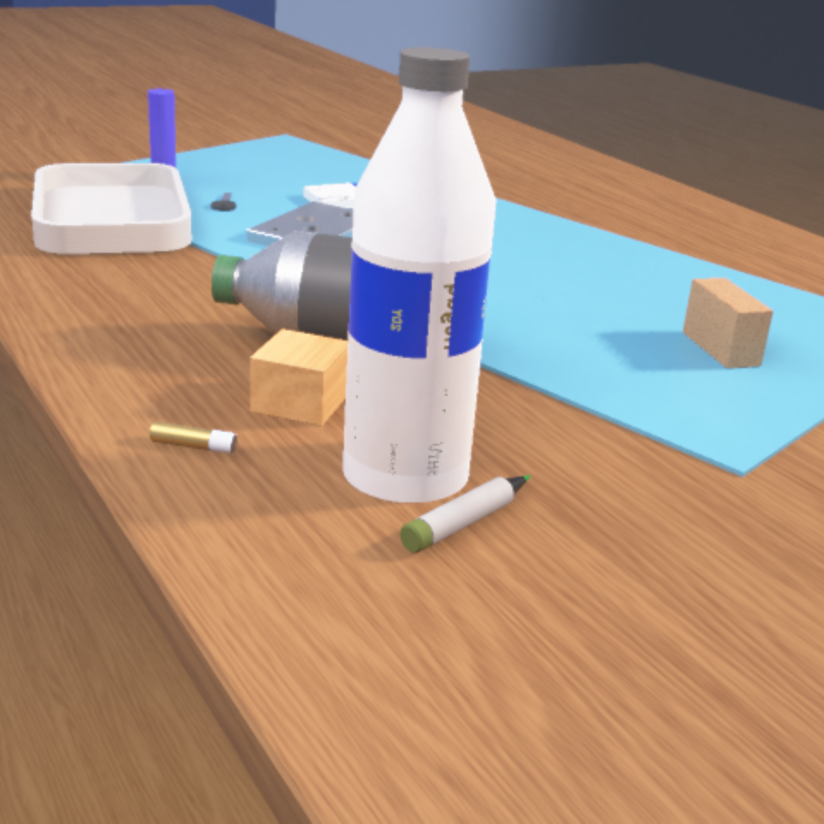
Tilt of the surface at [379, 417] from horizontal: 90 degrees
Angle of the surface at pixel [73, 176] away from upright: 0 degrees
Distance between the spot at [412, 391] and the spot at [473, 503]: 6.0 centimeters
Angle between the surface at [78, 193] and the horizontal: 2 degrees
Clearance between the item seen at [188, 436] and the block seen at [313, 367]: 4.0 centimeters
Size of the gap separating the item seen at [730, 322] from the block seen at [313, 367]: 24.0 centimeters
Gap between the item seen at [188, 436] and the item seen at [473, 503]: 11.3 centimeters
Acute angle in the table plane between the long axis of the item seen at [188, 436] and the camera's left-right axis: 11 degrees
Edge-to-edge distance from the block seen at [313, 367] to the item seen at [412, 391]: 3.0 centimeters
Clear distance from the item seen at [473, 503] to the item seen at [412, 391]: 1.4 centimeters
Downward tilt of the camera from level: 27 degrees
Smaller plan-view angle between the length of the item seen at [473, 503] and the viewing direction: 42 degrees
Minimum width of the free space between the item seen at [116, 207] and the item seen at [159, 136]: 0.6 centimeters
